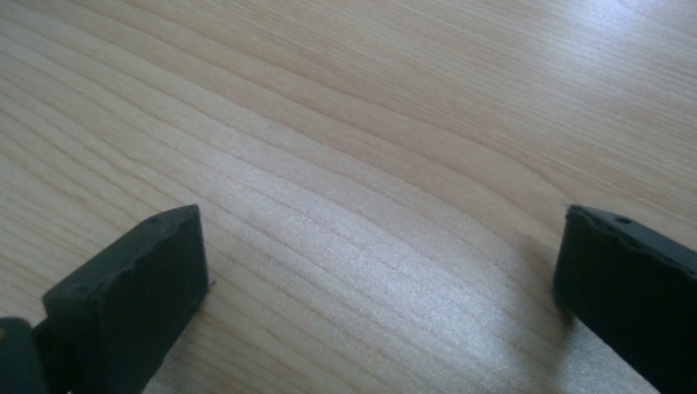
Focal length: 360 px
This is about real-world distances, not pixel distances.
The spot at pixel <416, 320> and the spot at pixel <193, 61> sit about 119 millimeters from each other.
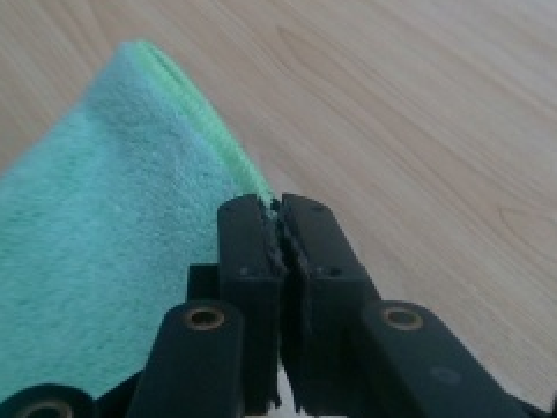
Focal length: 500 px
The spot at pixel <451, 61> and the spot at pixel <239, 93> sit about 98 millimeters from each other.
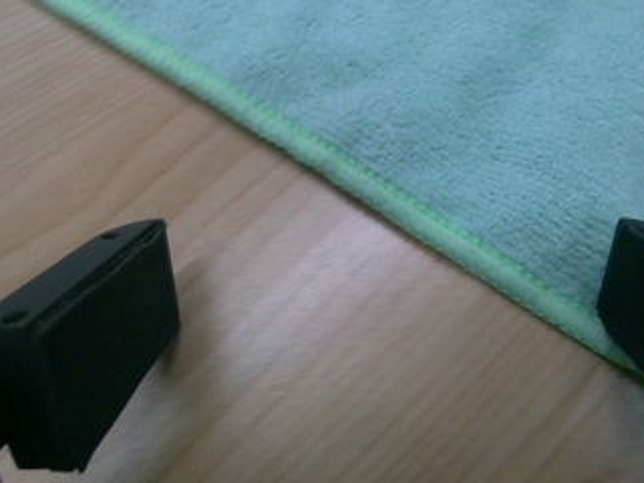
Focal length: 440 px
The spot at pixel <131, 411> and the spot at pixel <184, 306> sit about 23 millimeters from each other.
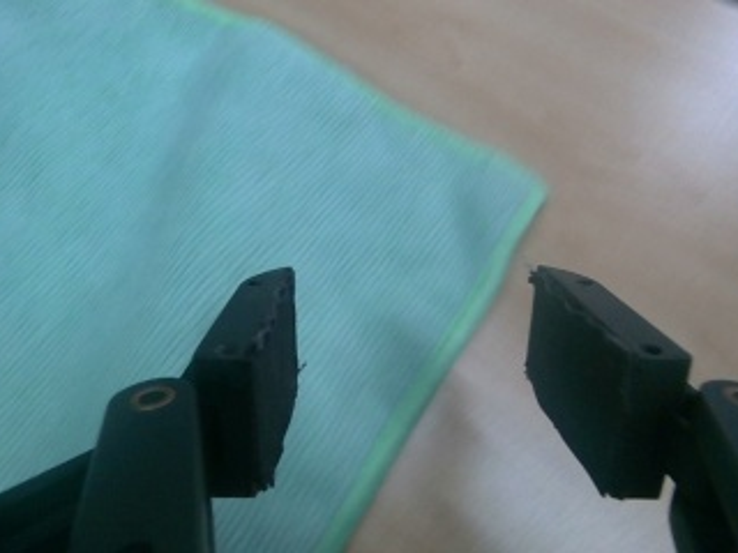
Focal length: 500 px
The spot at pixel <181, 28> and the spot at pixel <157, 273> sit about 104 millimeters from each other.
